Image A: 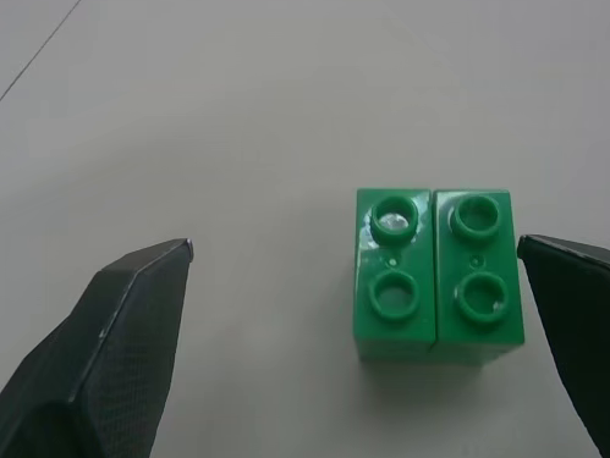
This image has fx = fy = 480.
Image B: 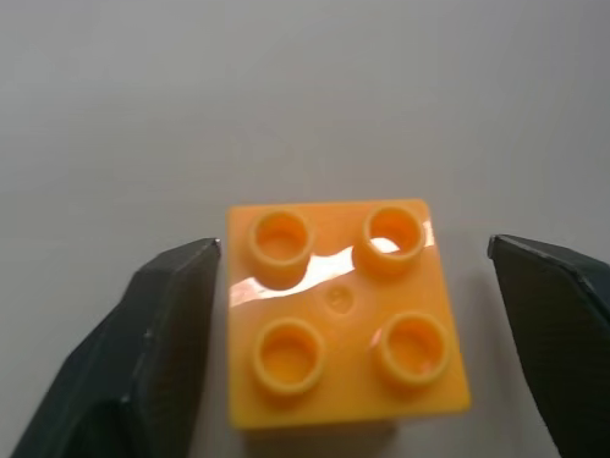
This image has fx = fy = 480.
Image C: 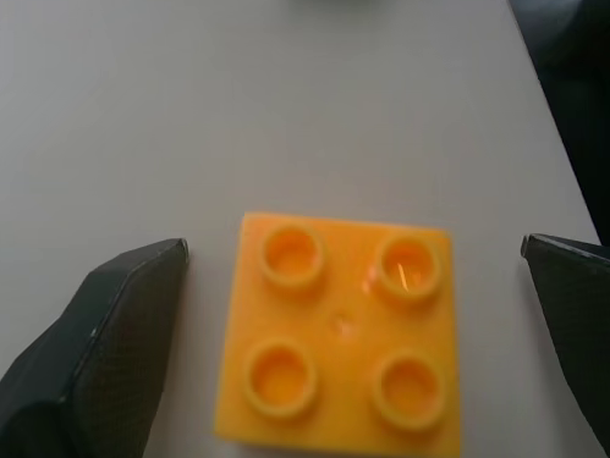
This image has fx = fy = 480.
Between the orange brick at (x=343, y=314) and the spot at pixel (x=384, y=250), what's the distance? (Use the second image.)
0.6 inches
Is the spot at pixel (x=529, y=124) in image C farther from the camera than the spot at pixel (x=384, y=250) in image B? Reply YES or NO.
YES
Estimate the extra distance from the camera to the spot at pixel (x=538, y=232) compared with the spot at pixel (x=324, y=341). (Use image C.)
1.4 inches
